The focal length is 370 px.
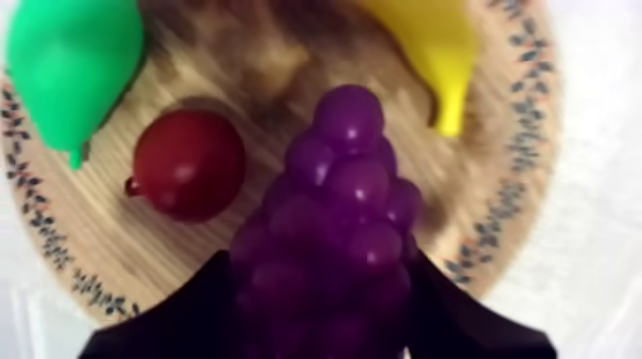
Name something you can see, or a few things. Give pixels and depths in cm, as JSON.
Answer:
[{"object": "small red fruit", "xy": [186, 162], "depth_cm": 12.9}, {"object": "banana", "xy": [430, 49], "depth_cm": 13.3}, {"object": "green pear", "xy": [72, 58], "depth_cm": 10.7}]

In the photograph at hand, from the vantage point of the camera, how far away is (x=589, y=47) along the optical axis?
0.16 metres

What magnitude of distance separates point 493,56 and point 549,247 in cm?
11.6

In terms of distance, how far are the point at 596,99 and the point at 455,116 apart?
9.9cm

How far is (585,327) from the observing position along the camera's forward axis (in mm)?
208

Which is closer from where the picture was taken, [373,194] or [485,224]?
[373,194]

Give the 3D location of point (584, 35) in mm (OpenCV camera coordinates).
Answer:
(137, -79, 156)

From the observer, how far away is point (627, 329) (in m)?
0.21

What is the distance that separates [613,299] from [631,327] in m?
0.05

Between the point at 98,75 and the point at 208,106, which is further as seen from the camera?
the point at 208,106

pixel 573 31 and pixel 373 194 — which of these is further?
pixel 573 31

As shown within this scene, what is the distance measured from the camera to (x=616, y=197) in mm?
183

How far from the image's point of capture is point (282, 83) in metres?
0.16

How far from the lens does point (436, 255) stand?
6.87 inches

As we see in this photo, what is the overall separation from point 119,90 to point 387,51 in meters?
0.12

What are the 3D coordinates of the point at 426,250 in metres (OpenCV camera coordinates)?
(0.046, 0.034, 0.174)

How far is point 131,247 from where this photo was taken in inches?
6.91

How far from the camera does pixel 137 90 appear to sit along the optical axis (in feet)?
0.52
